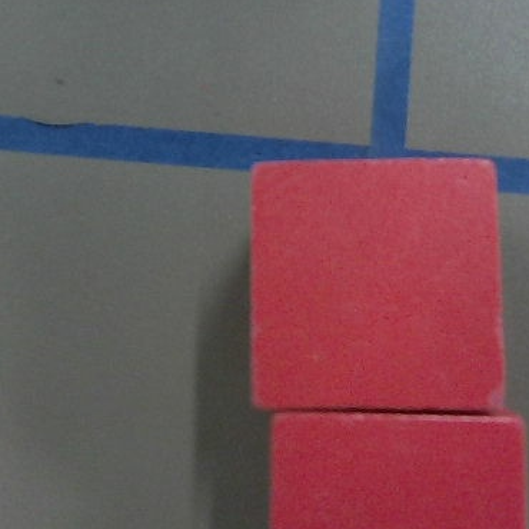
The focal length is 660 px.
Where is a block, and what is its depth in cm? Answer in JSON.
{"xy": [381, 489], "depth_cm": 13.0}
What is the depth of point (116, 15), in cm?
19.2
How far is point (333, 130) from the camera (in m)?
0.19
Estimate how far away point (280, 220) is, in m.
0.14
